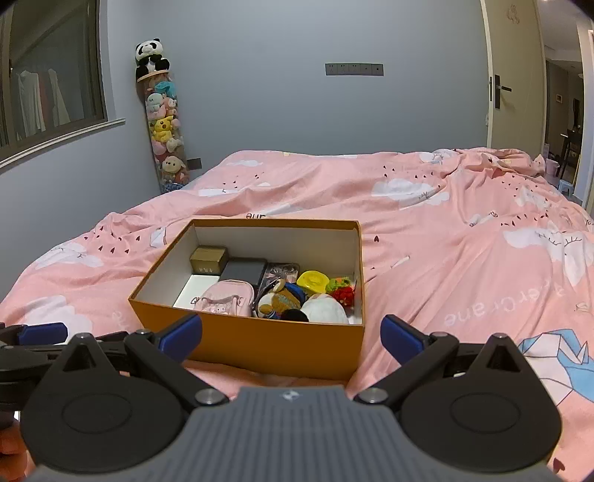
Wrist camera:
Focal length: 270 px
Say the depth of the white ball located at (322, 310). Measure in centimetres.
Roughly 34.2 cm.
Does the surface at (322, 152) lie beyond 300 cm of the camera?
Nope
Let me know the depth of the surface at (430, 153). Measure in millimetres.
The surface at (430, 153) sits about 1088 mm away.
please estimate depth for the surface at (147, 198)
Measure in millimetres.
Roughly 1991 mm from the viewpoint.
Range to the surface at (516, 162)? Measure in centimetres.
Maybe 89.8 cm.
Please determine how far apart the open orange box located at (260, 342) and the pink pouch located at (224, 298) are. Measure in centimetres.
Looks like 10.9 cm.
